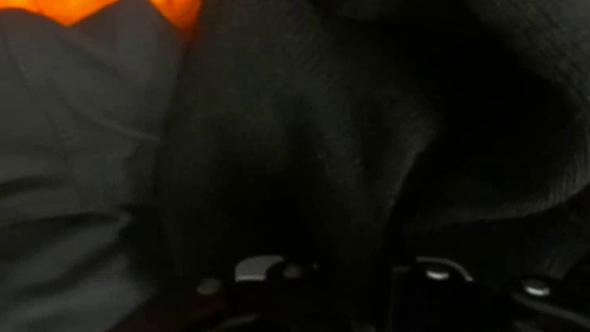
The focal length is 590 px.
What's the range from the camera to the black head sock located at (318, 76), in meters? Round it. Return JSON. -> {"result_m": 0.14}
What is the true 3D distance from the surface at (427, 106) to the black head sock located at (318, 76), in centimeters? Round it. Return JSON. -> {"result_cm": 3}
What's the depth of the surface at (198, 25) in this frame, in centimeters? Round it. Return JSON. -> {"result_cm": 15}
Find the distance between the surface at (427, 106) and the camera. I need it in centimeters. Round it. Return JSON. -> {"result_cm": 15}
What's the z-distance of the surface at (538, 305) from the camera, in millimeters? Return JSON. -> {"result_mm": 122}
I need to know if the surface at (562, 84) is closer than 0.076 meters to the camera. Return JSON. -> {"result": false}
